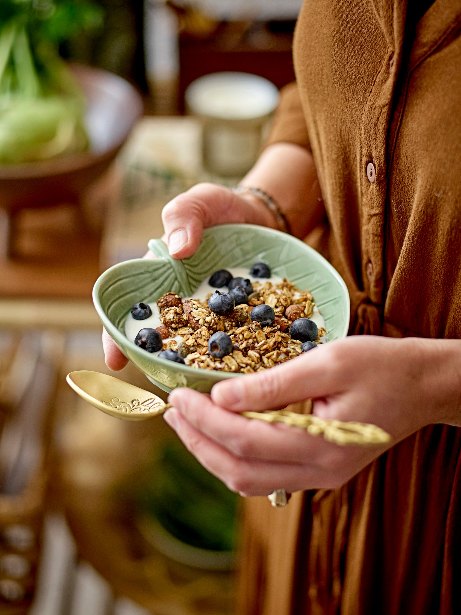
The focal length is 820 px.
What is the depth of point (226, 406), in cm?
42.8
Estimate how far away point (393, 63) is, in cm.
43.0
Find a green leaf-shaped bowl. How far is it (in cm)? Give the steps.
Position in the image: (200, 269)
Opposite edges: (98, 313), (331, 265)
Apparent size = sqrt((331 - 98)**2 + (313 - 265)**2) = 238 px
Physical size ~ 15.0 cm
Depth = focal length * physical size / apparent size = 820 * 15.0 / 238 = 51.7 cm
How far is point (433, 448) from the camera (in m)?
0.50
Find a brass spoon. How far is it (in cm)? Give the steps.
Position in the image: (152, 405)
Opposite edges: (71, 385), (388, 437)
Apparent size = sqrt((388 - 71)**2 + (437 - 385)**2) = 321 px
Physical size ~ 17.8 cm
Depth = focal length * physical size / apparent size = 820 * 17.8 / 321 = 45.5 cm
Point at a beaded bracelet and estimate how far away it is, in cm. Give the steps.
Position in the image: (268, 205)
Opposite edges: (237, 184), (291, 229)
Apparent size = sqrt((291 - 237)**2 + (229 - 184)**2) = 70 px
Physical size ~ 4.8 cm
Depth = focal length * physical size / apparent size = 820 * 4.8 / 70 = 56.2 cm
